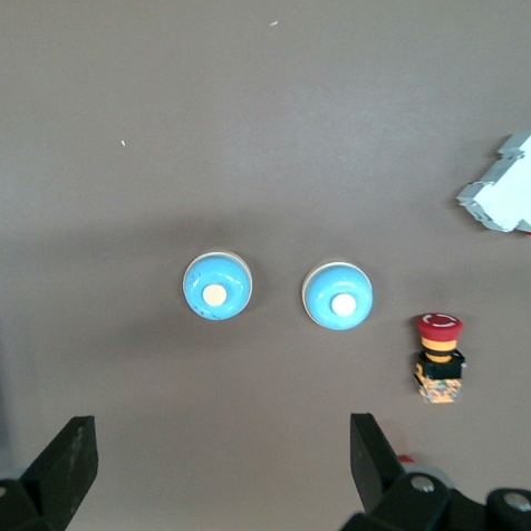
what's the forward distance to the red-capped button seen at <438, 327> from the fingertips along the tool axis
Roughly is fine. 21 cm
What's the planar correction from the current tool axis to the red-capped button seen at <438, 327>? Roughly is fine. right: 18 cm, down: 2 cm
